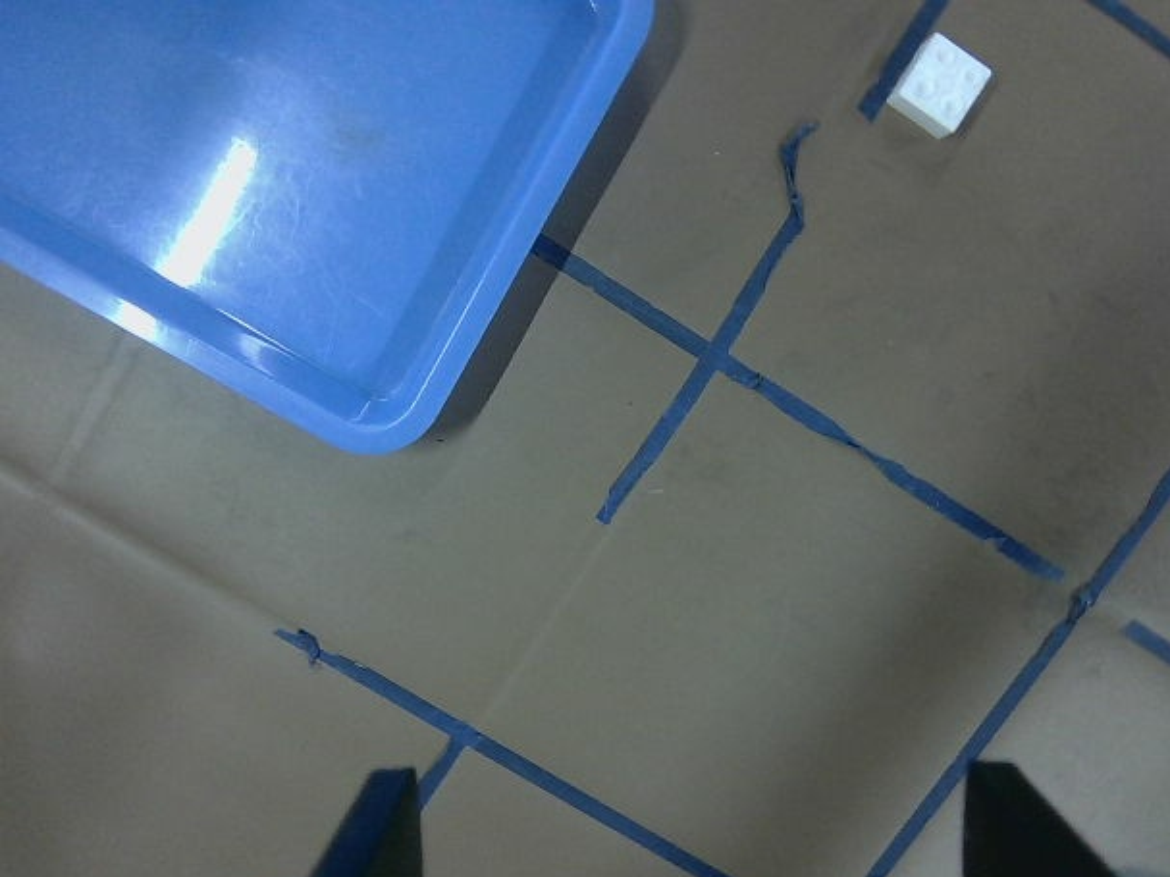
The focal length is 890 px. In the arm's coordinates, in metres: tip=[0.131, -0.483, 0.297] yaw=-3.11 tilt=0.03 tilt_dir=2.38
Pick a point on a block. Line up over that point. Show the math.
Block: at (945, 78)
Where the gripper would land: (635, 510)
Offset right in the picture ≈ 0.143 m
Offset up in the picture ≈ 0.203 m
Picture right, in the arm's axes = (cos(yaw), sin(yaw)) = (cos(-3.11), sin(-3.11)) = (-1.000, -0.032)
Picture up, in the arm's axes = (-sin(yaw), cos(yaw)) = (0.032, -1.000)
Move = offset right * picture right + offset up * picture up = 0.143 * (-1.000, -0.032) + 0.203 * (0.032, -1.000) = (-0.137, -0.208) m
New position = tip + move = (0.131, -0.483) + (-0.137, -0.208) = (-0.006, -0.691) m
Distance to move = sqrt((-0.137)^2 + (-0.208)^2) = 0.249 m
Lined up before moving (within 0.02 m)? 0.249 >= 0.02, so no
